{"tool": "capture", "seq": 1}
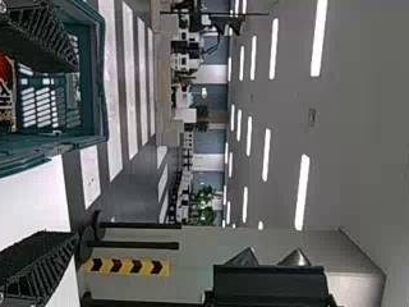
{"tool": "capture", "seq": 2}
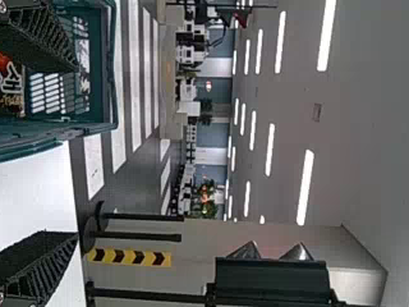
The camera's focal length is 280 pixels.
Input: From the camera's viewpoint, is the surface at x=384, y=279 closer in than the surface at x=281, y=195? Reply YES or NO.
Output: YES
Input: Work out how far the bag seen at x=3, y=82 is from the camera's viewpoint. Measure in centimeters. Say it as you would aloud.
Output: Thirty-six centimetres
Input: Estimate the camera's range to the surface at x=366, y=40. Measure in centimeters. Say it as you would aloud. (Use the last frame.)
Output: Two hundred ninety-eight centimetres
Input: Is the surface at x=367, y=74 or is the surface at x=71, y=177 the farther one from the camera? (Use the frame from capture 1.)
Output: The surface at x=367, y=74
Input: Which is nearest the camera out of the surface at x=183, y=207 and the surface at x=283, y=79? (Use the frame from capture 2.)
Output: The surface at x=283, y=79
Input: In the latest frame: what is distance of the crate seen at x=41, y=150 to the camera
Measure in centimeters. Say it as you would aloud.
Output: Twenty-four centimetres
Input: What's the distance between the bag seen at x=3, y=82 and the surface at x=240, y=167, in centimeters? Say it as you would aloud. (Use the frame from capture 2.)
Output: One thousand fifteen centimetres
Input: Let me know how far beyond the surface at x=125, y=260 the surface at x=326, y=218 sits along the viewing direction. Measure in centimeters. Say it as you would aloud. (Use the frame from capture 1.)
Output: One hundred ten centimetres
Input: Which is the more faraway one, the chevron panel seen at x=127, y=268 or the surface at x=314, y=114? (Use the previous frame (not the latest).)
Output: The surface at x=314, y=114
